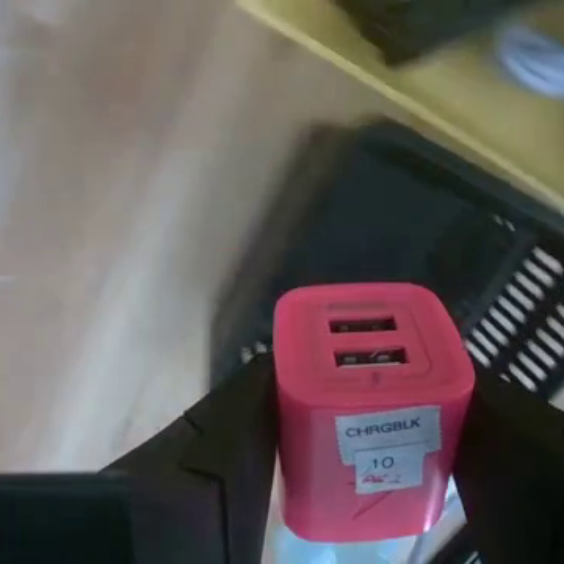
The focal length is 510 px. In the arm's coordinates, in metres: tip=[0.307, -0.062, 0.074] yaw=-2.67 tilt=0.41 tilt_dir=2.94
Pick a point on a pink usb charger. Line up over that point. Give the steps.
Pink usb charger: at (365, 409)
Where the gripper would land: (360, 371)
Gap right in the picture ≈ -0.010 m
Gap up in the picture ≈ 0.018 m, ignoring height (the point only appears below the landing spot because of the viewpoint)
Picture right, in the arm's axes = (cos(yaw), sin(yaw)) = (cos(-2.67), sin(-2.67)) = (-0.891, -0.454)
Picture up, in the arm's axes = (-sin(yaw), cos(yaw)) = (0.454, -0.891)
Move = gap right × picture right + gap up × picture up = -0.010 × (-0.891, -0.454) + 0.018 × (0.454, -0.891) = (0.017, -0.011) m
Target = tip + move = (0.307, -0.062) + (0.017, -0.011) = (0.324, -0.073) m
Length of the move = √(0.017² + (-0.011)²) = 0.02025 m
Lined up to begin with (within 0.02 m)? 0.02025 ≥ 0.02, so no
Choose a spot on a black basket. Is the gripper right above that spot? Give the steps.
Black basket: at (436, 253)
Where the gripper would land: (360, 371)
Gap right in the picture ≈ 0.076 m
Gap up in the picture ≈ -0.035 m, ignoring height (the point only appears above the landing spot because of the viewpoint)
Picture right, in the arm's axes = (cos(yaw), sin(yaw)) = (cos(-2.67), sin(-2.67)) = (-0.891, -0.454)
Picture up, in the arm's axes = (-sin(yaw), cos(yaw)) = (0.454, -0.891)
Move = gap right × picture right + gap up × picture up = 0.076 × (-0.891, -0.454) + (-0.035) × (0.454, -0.891) = (-0.084, -0.003) m
Target = tip + move = (0.307, -0.062) + (-0.084, -0.003) = (0.223, -0.065) m
Length of the move = √((-0.084)² + (-0.003)²) = 0.084 m
Lined up (within 0.02 m)? 0.084 ≥ 0.02, so no
